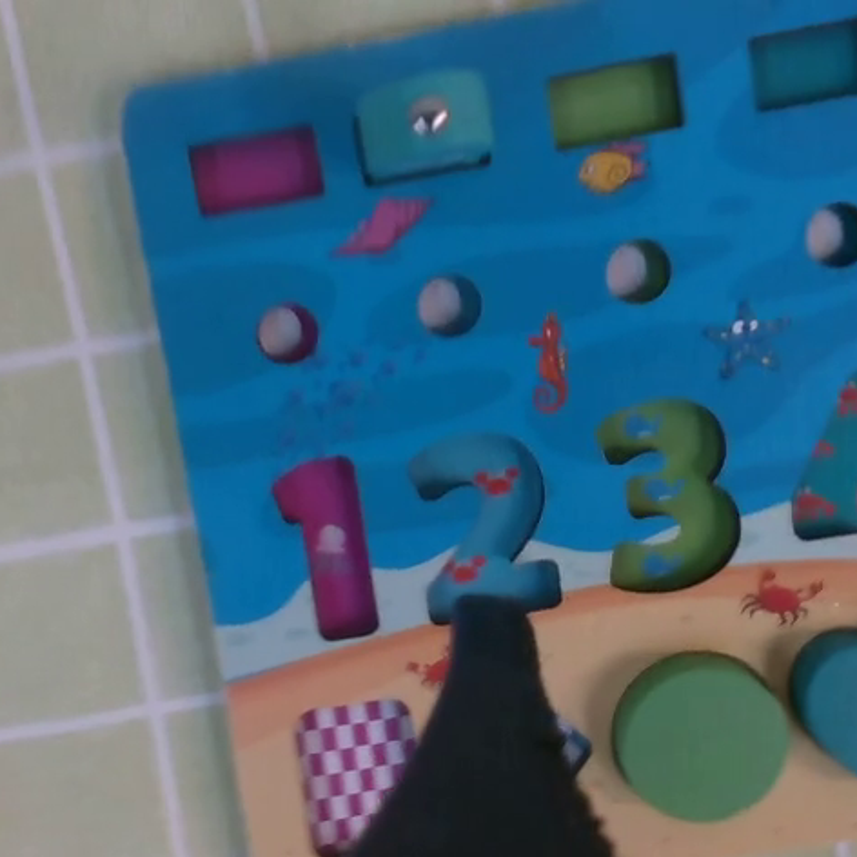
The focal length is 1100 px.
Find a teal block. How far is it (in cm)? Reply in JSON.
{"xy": [394, 153], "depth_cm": 20.9}
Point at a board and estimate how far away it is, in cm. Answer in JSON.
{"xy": [552, 309], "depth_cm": 21.2}
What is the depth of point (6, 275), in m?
0.22
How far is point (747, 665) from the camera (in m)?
0.22
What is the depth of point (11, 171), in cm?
21.8
